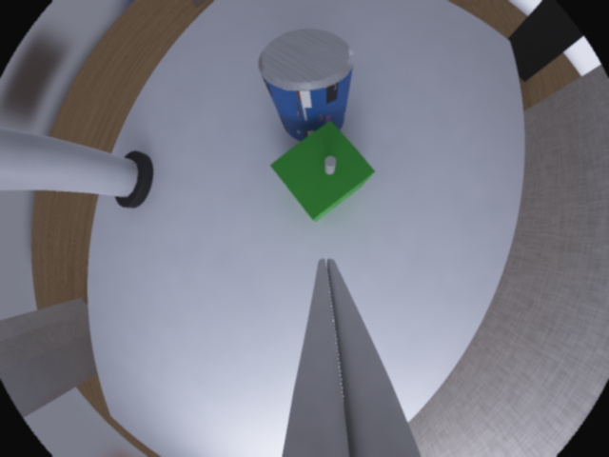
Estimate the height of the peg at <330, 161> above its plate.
0.022 m

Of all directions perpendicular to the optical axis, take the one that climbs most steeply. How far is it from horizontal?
5 deg

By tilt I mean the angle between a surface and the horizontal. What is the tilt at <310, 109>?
90 deg

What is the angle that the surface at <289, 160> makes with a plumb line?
90 deg

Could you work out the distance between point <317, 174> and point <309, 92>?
0.063 m

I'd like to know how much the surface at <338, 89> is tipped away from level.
90 deg

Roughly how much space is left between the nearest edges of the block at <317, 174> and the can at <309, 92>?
0.009 m

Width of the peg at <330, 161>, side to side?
0.007 m

